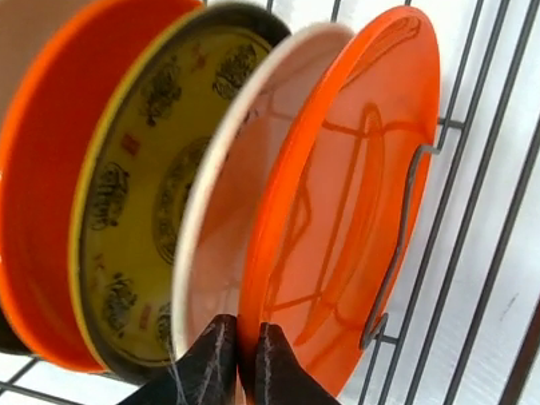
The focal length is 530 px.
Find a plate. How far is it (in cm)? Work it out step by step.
Pixel: (166, 108)
Endpoints: (95, 352), (219, 4)
Size in the image = √((219 − 95)² + (352 − 4)²) = 369 px
Actual size ≈ 12.2 cm
Depth = focal length × actual size ÷ size in the image = 530 × 12.2 ÷ 369 = 17.5 cm
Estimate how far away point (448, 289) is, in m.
0.282
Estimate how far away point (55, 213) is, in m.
0.162
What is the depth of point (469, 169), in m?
0.267
